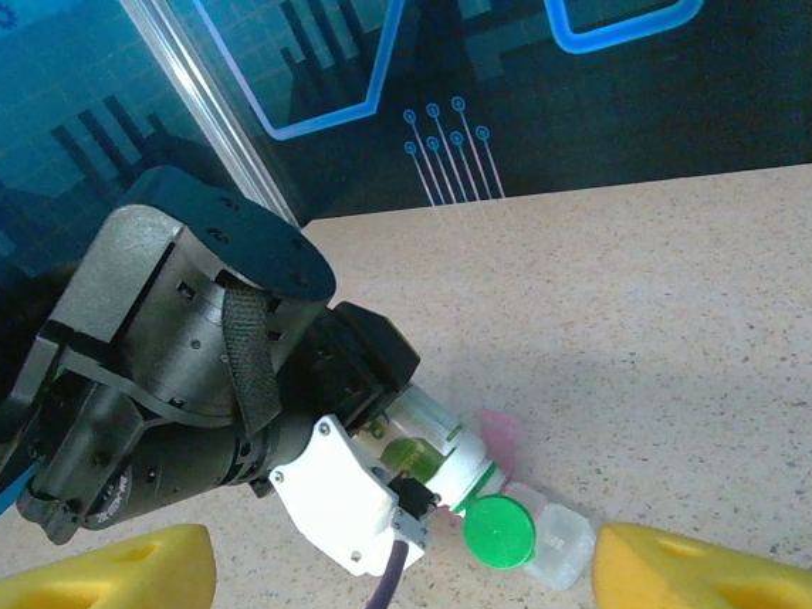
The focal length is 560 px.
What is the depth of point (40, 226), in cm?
70.9
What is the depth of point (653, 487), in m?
0.323
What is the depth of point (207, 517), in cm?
47.3
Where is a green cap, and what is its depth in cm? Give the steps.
Location: (500, 533)
Opposite edges: (499, 496), (499, 568)
Span in pixels = 568 - 496 = 72 px
Physical span ≈ 3.8 cm
Depth = focal length · physical span / span in pixels = 560 · 3.8 / 72 = 29.6 cm
